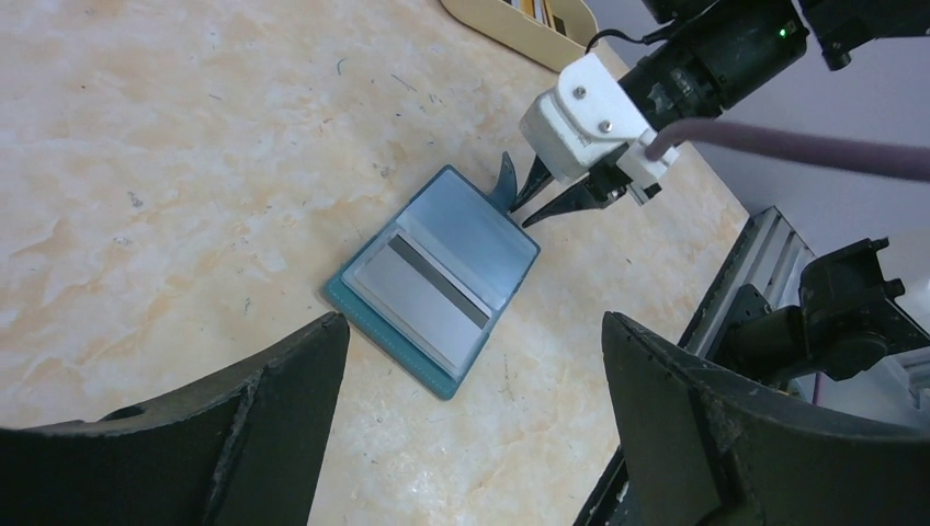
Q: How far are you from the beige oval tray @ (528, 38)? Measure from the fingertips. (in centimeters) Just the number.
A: 43.3
